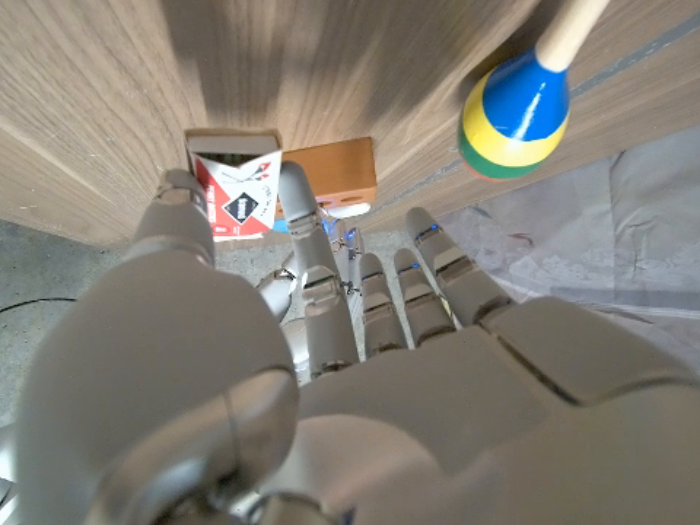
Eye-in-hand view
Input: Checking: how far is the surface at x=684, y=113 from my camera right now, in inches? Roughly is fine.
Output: The camera is 13 in from the surface at x=684, y=113.
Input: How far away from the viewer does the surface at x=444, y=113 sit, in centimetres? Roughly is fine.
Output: Its depth is about 24 cm.
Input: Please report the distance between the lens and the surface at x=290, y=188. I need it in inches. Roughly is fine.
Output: Approximately 6 in.
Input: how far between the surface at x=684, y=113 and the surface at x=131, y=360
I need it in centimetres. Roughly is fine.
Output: Somewhere around 49 cm.
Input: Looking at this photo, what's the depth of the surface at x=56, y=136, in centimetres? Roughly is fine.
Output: 18 cm or so.
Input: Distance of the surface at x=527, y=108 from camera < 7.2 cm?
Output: no
